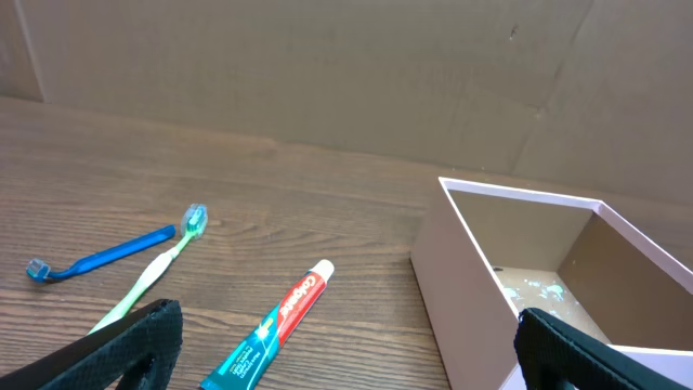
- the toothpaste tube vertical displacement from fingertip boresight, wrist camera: down 140 millimetres
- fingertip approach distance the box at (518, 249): 256 millimetres
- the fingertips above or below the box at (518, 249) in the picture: below
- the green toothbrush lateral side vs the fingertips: left
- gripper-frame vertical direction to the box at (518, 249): down
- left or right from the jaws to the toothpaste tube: left
